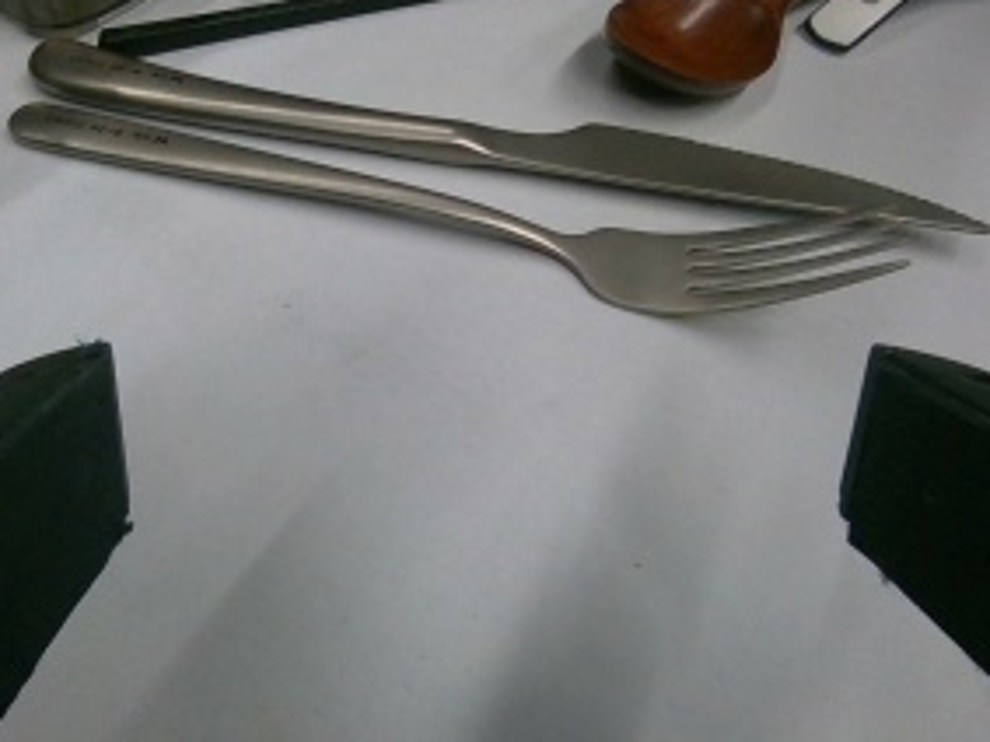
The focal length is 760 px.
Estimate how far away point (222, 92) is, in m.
0.18
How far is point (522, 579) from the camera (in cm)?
12.6
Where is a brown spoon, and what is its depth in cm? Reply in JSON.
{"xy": [697, 36], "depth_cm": 21.0}
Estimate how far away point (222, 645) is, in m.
0.12
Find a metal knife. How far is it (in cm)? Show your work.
Pixel: (603, 155)
Endpoints: (34, 66), (964, 214)
Span in the image = sqrt((964 - 34)**2 + (214 - 66)**2) = 942 px
Actual span ~ 22.6 cm
Depth = focal length * actual span / span in the image = 760 * 22.6 / 942 = 18.2 cm
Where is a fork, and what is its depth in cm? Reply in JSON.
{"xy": [711, 271], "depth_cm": 16.7}
